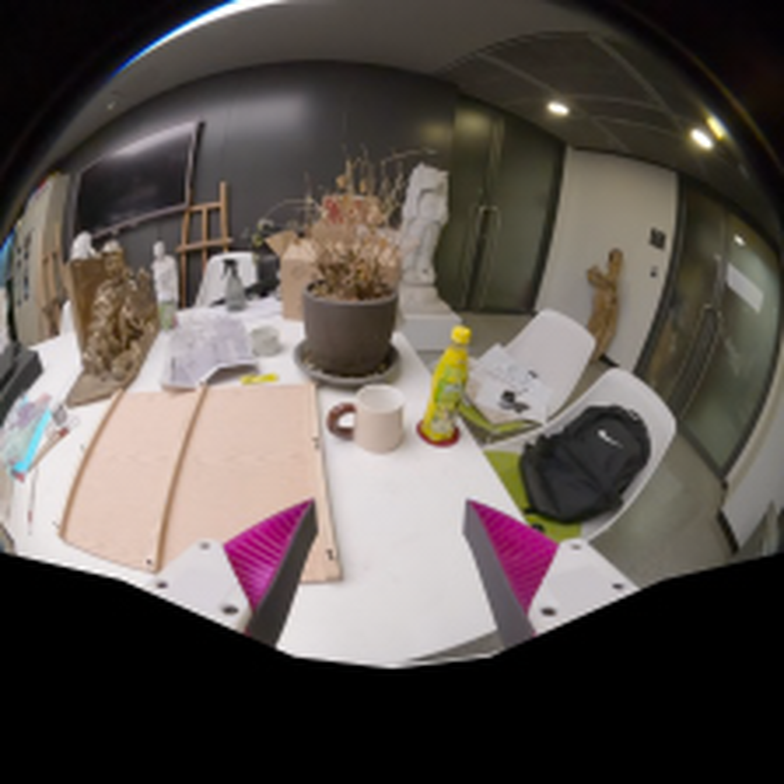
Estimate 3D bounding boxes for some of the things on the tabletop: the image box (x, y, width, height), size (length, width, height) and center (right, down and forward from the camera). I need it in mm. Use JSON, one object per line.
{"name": "white mug", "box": [326, 385, 80, 70], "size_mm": [132, 97, 93], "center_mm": [-43, 45, 563]}

